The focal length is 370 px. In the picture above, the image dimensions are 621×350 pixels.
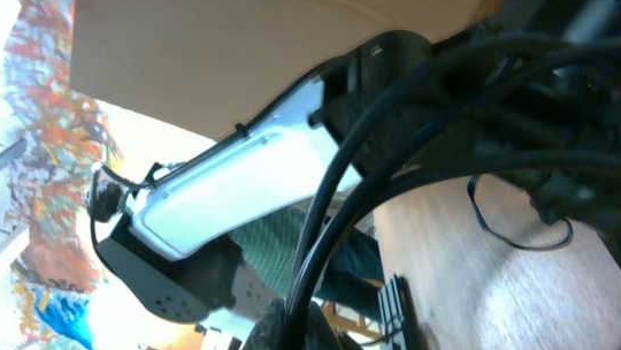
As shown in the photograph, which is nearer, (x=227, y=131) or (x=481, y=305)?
(x=481, y=305)

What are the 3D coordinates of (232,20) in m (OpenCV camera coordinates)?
(-0.163, -0.324, 0.780)

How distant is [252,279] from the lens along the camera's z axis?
0.379 metres

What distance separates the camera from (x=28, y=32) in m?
2.801

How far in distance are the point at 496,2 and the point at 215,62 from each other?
0.566 m

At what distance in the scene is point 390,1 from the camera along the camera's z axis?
75.0 centimetres

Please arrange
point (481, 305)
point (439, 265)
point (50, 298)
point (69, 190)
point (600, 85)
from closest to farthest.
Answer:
point (600, 85) < point (481, 305) < point (439, 265) < point (50, 298) < point (69, 190)

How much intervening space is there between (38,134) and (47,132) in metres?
0.077

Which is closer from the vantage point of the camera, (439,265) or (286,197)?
(286,197)

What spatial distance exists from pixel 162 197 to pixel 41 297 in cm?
345.0

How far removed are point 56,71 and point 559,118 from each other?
3533 millimetres

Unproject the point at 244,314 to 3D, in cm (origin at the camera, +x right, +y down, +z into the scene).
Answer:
(-6.3, 13.3, 35.1)

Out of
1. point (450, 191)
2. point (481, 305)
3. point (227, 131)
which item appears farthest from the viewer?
point (227, 131)

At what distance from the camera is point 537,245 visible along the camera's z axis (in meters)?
0.420

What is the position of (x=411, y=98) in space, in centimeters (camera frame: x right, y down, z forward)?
(4.9, -3.7, 18.4)

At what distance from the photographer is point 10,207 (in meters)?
3.138

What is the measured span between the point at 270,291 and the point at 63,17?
3291 mm

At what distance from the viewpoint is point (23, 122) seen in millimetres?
2980

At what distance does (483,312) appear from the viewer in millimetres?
462

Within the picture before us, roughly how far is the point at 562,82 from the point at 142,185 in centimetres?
30.3

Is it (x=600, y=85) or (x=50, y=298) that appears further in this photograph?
(x=50, y=298)

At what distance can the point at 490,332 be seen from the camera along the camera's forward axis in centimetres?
44.0

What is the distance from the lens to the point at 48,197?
3158 millimetres
